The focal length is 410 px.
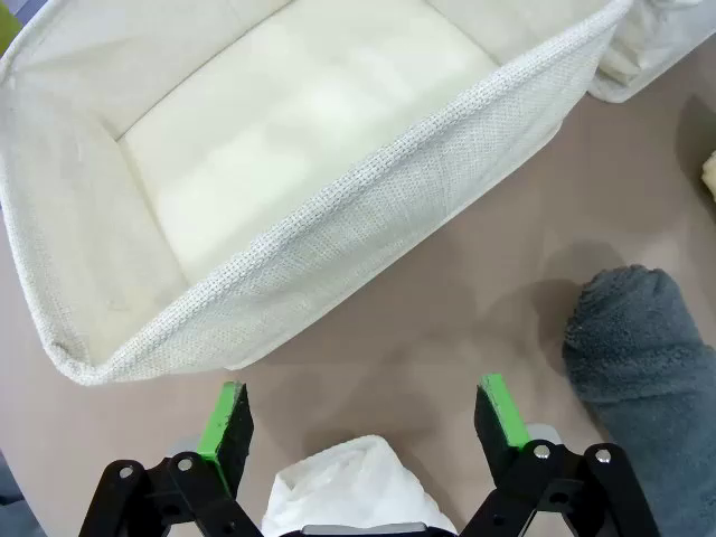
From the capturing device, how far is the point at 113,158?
0.824 ft

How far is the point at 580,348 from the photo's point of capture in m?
0.183

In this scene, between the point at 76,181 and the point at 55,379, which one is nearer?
the point at 76,181

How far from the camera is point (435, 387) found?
23.2cm

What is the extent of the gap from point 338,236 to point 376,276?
110mm

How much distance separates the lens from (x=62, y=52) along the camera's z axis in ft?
0.581

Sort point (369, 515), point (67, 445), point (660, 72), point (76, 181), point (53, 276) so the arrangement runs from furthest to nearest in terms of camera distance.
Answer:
point (67, 445), point (660, 72), point (76, 181), point (369, 515), point (53, 276)

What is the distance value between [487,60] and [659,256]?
18.0cm

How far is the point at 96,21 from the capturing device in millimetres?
179

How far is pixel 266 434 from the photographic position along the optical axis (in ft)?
0.792

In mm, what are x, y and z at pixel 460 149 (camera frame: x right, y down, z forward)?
(35, -43, 130)

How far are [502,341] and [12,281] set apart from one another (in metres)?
0.423

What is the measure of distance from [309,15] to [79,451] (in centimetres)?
39.7

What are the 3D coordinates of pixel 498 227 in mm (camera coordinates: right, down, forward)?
(87, -29, 237)

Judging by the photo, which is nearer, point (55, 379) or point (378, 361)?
point (378, 361)

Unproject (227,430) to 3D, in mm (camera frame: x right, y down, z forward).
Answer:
(-38, 46, 109)

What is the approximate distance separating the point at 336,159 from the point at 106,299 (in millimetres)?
160

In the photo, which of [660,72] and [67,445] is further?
[67,445]

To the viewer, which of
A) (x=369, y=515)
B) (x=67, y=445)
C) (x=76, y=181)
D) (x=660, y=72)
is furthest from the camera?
(x=67, y=445)

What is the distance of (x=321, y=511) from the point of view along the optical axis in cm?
16.6

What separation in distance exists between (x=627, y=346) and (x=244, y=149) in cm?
25.8

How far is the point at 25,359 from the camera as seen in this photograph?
276mm

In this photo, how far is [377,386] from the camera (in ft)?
0.776
